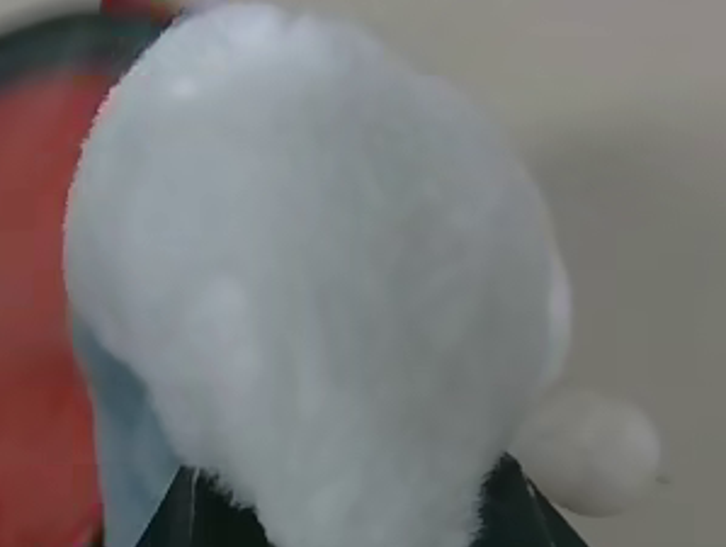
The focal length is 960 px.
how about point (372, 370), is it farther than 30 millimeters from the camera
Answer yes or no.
yes
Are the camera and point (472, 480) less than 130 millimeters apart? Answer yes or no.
yes
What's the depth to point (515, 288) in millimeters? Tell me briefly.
Close to 71 millimeters.
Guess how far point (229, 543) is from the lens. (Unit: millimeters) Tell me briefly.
Close to 61 millimeters.
